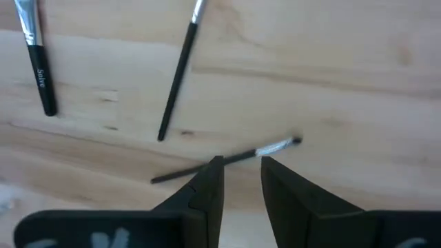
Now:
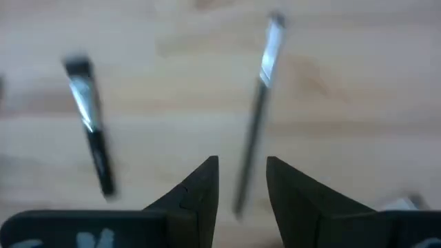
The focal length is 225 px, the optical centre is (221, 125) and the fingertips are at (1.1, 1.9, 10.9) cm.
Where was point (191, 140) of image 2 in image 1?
[127, 69]
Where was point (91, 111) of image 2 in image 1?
[34, 25]
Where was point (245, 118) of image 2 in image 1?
[177, 52]
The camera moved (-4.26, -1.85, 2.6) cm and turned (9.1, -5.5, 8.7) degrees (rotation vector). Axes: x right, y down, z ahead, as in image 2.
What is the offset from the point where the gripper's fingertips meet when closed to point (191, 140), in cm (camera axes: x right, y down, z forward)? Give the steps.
Same point in image 1: (127, 69)
Lens distortion: small
Corrected for the turn = (127, 69) rotated by (-9.1, 5.5, -8.7) degrees = (149, 119)
Disparity in x = 149 - 191 = -42 px
Pixels from centre = 149 - 221 = -72 px
Depth = (focal length * move right - pixels from centre * move ahead) / disparity = (225 * (-4.26) - (-72) * 2.6) / (-42) = (-958.5 - (-187.2)) / (-42) = -771.3 / (-42) = 18.4 cm
Right of the camera = (x - centre x) * depth / focal length = (191 - 221) * 18.4 / 225 = -2.5 cm
Down from the camera = (y - centre y) * depth / focal length = (140 - 125) * 18.4 / 225 = 1.2 cm
Offset = (right, down, depth) - fingertips = (-2.5, 1.2, 18.4) - (1.1, 1.9, 10.9) = (-3.6, -0.7, 7.5) cm
Is that point where the fingertips would close? no
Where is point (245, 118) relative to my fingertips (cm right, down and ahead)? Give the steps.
Same point in image 1: (177, 52)
Lens distortion: small
Corrected for the turn = (177, 52) rotated by (-9.1, 5.5, -8.7) degrees = (193, 96)
Disparity in x = 193 - 245 = -52 px
Pixels from centre = 193 - 221 = -28 px
Depth = (focal length * move right - pixels from centre * move ahead) / disparity = (225 * (-4.26) - (-28) * 2.6) / (-52) = (-958.5 - (-72.8)) / (-52) = -885.7 / (-52) = 17.0 cm
Right of the camera = (x - centre x) * depth / focal length = (245 - 221) * 17.0 / 225 = 1.8 cm
Down from the camera = (y - centre y) * depth / focal length = (118 - 125) * 17.0 / 225 = -0.5 cm
Offset = (right, down, depth) - fingertips = (1.8, -0.5, 17.0) - (1.1, 1.9, 10.9) = (0.7, -2.4, 6.1) cm
Is that point where the fingertips would close? no
